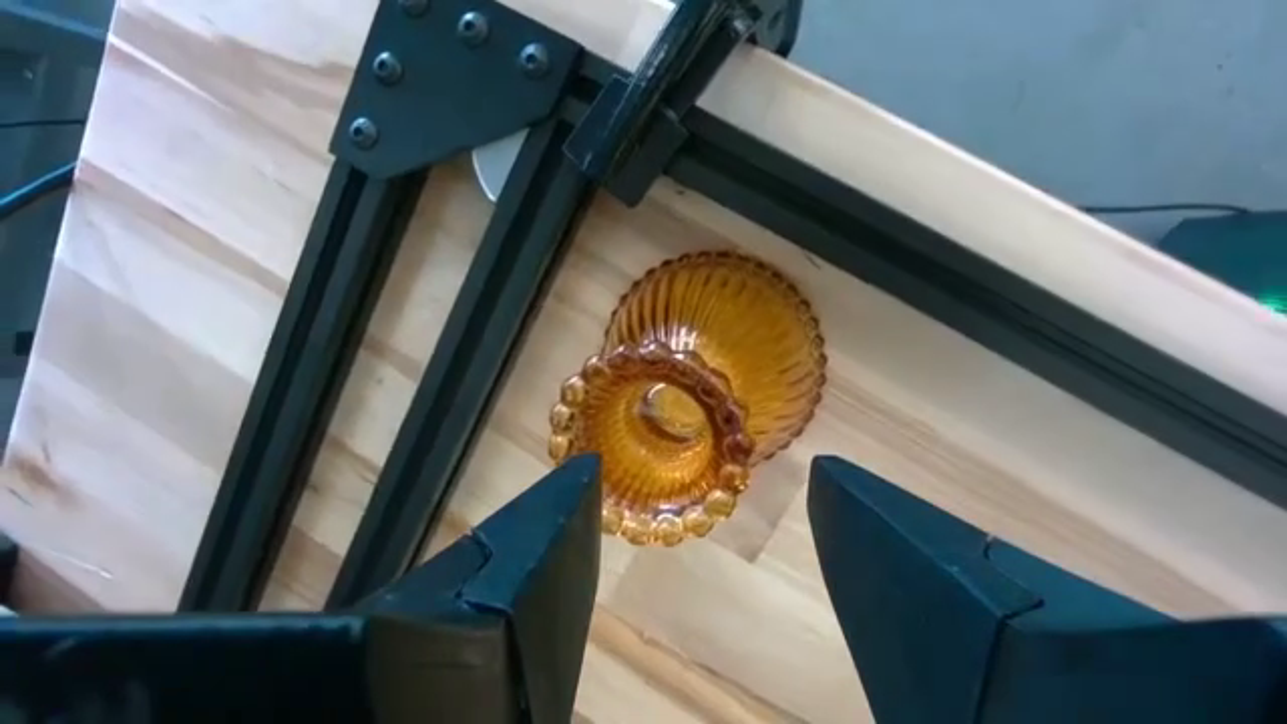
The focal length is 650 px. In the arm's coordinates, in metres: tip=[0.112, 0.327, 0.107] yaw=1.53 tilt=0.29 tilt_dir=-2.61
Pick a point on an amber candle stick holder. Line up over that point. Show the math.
Amber candle stick holder: pixel (692, 393)
Going straight down, the gripper lands at: (713, 464)
Offset right in the picture: about -0.004 m
Offset up in the picture: about 0.013 m
Picture right, in the arm's axes = (cos(yaw), sin(yaw)) = (cos(1.53), sin(1.53)) = (0.041, 0.999)
Picture up, in the arm's axes = (-sin(yaw), cos(yaw)) = (-0.999, 0.041)
Move = offset right * picture right + offset up * picture up = -0.004 * (0.041, 0.999) + 0.013 * (-0.999, 0.041) = (-0.013, -0.003) m
New position = tip + move = (0.112, 0.327) + (-0.013, -0.003) = (0.099, 0.324) m
Distance to move = sqrt((-0.013)^2 + (-0.003)^2) = 0.013 m
Already lined up (within 0.02 m)? 0.013 < 0.02, so yes
